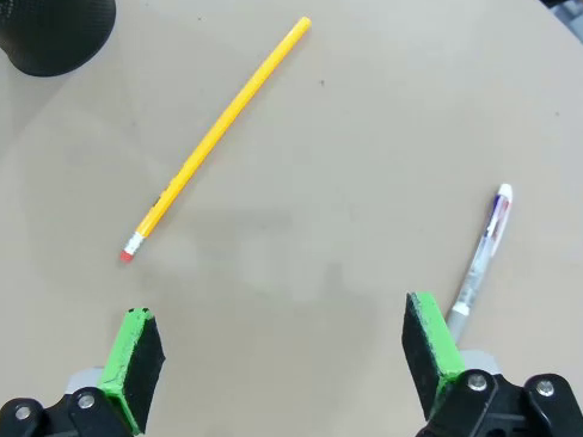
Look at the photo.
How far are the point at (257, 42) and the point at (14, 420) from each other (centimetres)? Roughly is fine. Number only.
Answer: 24
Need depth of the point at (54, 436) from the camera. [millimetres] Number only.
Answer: 79
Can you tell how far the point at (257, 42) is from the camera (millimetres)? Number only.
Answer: 256
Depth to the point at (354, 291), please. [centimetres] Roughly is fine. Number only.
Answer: 25
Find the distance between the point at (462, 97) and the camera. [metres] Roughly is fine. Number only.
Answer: 0.28
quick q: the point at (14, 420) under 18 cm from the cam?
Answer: yes
